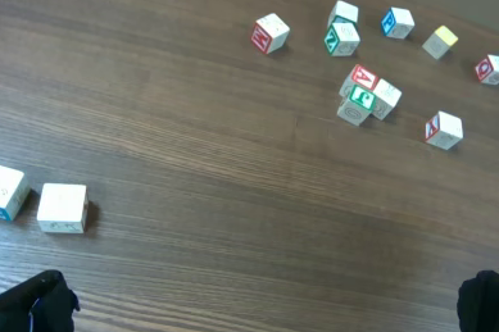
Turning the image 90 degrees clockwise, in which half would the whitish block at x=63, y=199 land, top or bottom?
top
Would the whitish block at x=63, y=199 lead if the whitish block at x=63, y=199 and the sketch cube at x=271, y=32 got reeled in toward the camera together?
yes
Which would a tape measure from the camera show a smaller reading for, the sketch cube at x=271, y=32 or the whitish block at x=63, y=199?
the whitish block
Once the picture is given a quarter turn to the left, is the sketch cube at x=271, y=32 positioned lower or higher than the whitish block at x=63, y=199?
higher
